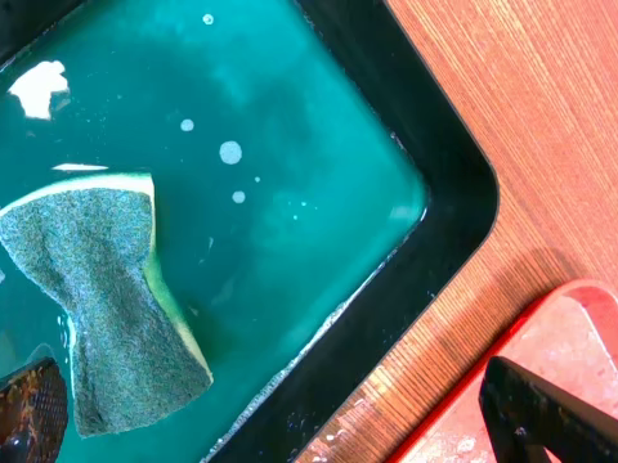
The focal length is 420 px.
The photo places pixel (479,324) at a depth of 25.3cm.
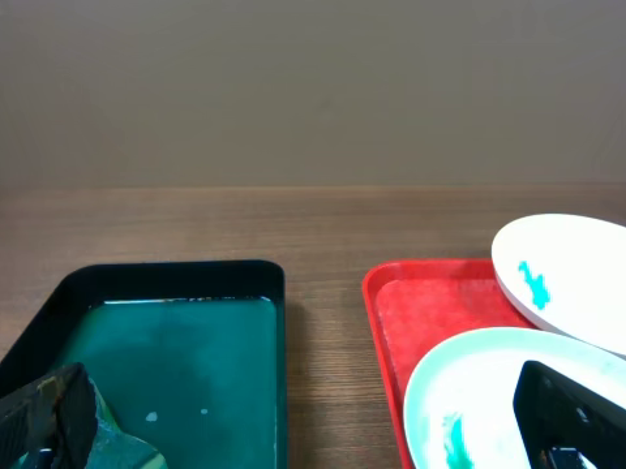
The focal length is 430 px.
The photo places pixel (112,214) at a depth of 53.9cm.
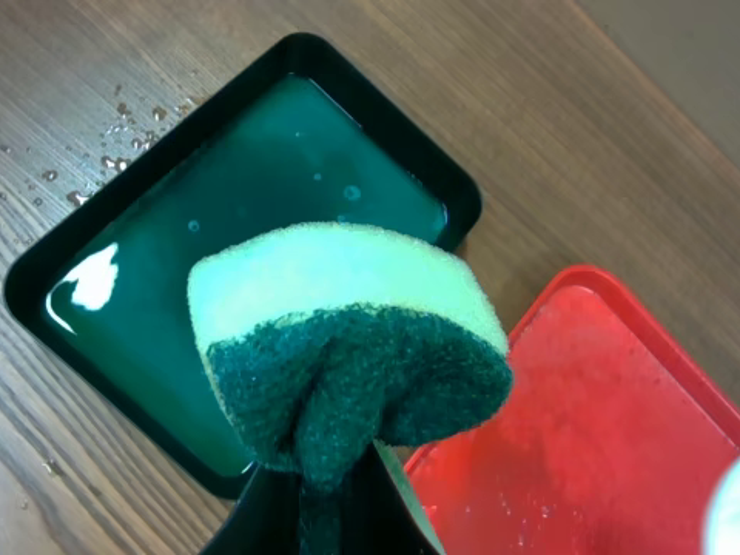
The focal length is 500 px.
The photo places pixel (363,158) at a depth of 38.4cm.
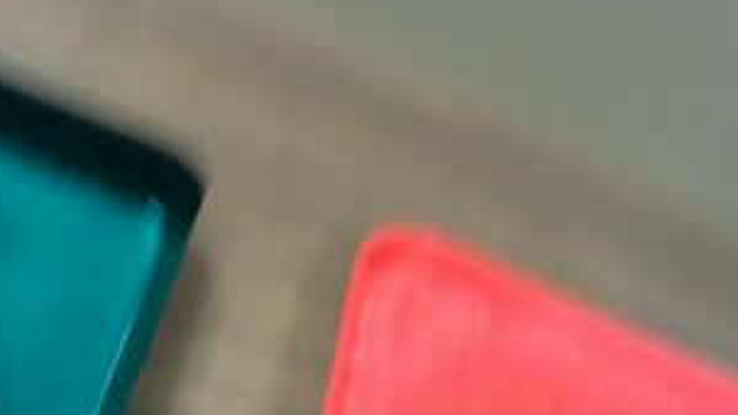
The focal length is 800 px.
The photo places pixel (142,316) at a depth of 31.7cm.
